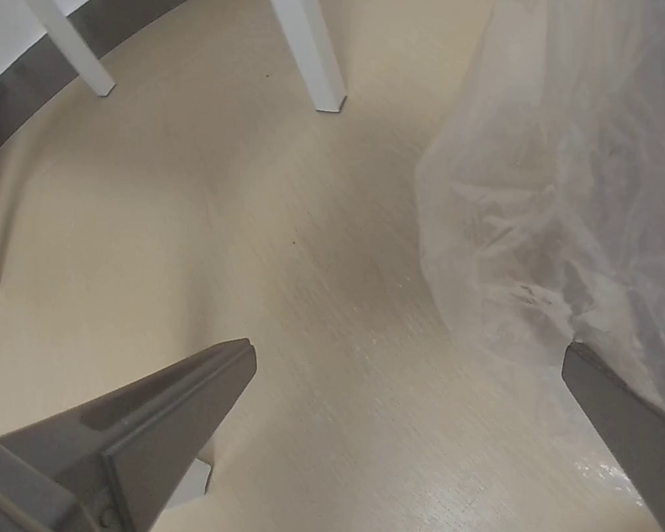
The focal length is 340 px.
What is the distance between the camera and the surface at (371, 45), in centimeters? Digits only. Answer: 33
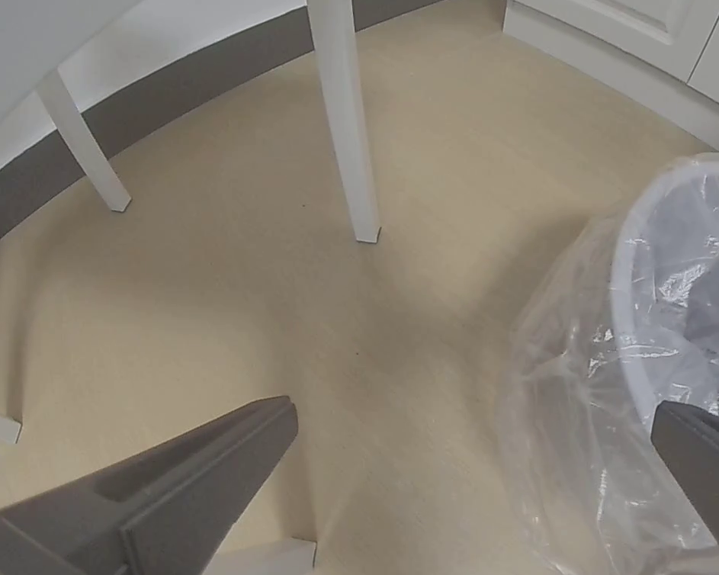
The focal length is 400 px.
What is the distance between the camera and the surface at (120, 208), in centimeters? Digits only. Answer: 54
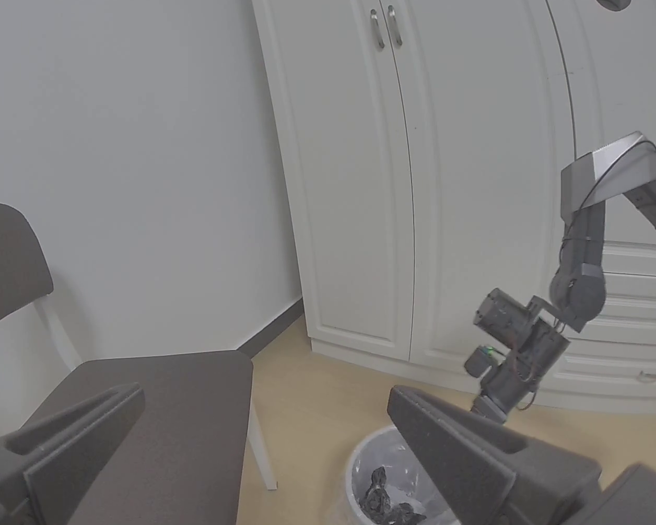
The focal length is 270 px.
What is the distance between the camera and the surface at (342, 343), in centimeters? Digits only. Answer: 100
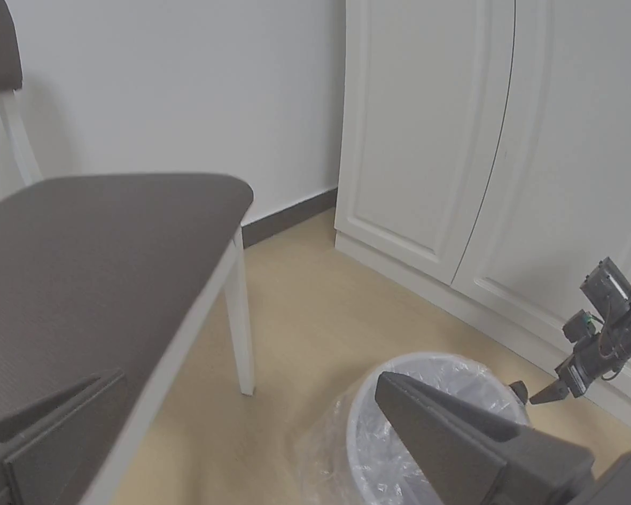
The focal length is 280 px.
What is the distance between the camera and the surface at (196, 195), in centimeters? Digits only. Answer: 24
